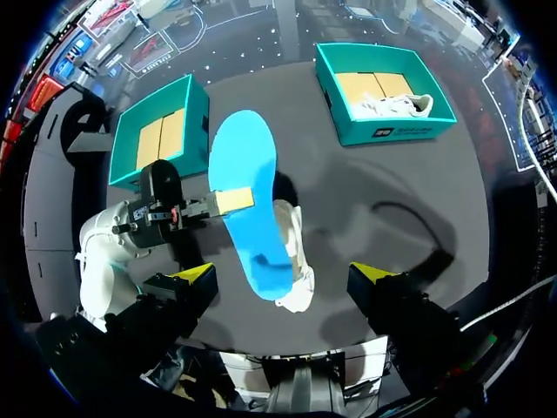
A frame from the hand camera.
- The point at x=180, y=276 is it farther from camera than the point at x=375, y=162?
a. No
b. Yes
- a
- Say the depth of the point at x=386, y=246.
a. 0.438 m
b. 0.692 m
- a
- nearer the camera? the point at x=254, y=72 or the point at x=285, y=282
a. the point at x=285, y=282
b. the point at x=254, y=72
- a
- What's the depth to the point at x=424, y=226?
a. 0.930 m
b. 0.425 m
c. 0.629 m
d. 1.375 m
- b
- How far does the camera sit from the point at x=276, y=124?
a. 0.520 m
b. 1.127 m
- a
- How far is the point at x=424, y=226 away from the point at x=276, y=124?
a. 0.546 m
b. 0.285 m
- a
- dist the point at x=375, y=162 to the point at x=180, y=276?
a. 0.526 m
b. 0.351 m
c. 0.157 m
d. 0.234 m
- a
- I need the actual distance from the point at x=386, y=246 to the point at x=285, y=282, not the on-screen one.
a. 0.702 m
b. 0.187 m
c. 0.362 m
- c
